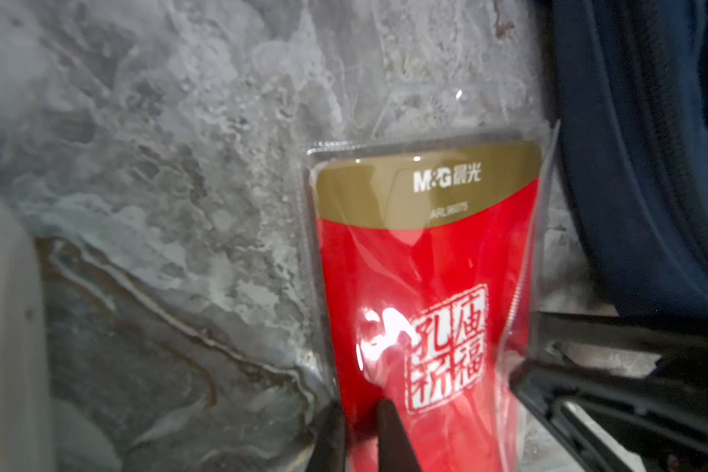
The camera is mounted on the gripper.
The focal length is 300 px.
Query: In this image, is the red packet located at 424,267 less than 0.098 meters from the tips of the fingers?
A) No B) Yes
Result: B
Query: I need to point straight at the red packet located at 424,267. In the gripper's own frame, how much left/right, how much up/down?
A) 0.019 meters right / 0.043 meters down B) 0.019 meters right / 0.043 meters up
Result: B
